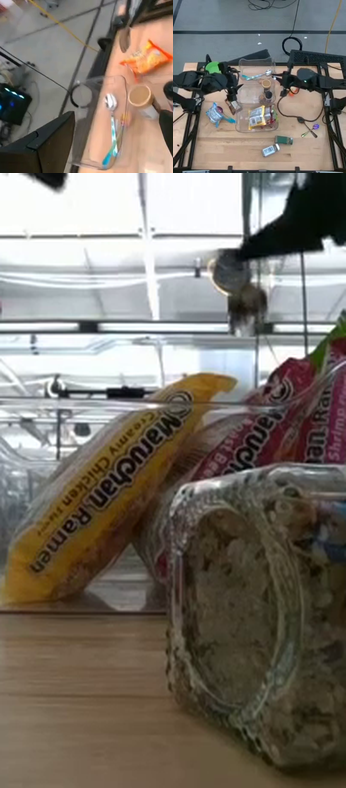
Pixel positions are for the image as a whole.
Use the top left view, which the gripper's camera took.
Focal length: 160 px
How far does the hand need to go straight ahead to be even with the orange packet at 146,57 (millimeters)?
About 415 mm.
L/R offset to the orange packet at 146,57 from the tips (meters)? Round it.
Right: 0.13 m.
